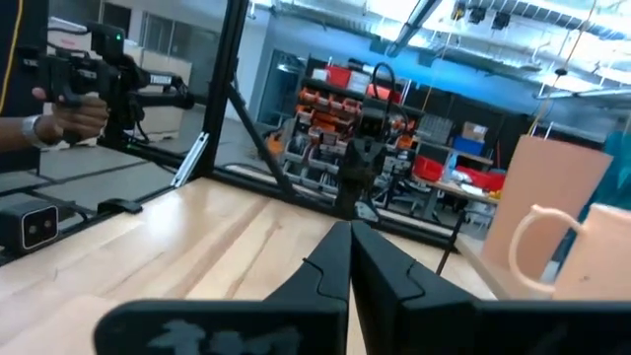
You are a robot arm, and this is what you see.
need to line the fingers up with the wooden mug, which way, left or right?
Right.

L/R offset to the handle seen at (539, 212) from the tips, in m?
0.145 metres to the right.

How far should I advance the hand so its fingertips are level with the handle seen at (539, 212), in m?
Approximately 0.102 metres.

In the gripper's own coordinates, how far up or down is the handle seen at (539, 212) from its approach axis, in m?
0.044 metres down.

